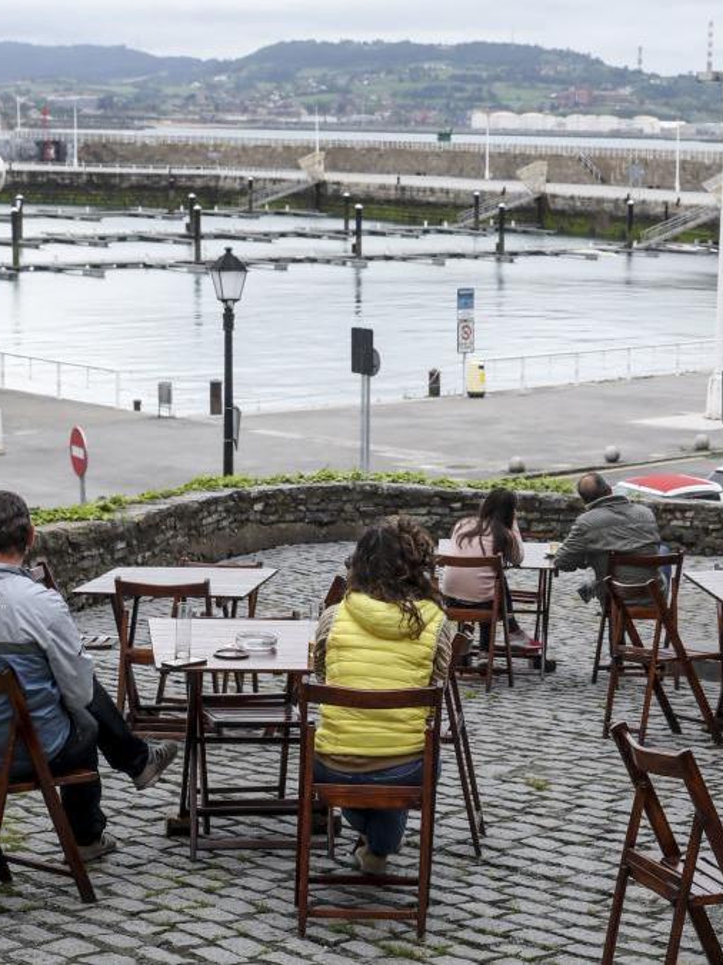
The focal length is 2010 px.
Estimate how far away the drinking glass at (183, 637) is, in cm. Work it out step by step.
Opposite edges: (183, 601), (183, 665)
Physical size ≈ 27.5 cm
Size in pixels = 665 − 601 = 64 px
Depth = focal length × physical size / size in pixels = 2010 × 27.5 / 64 = 863.7 cm
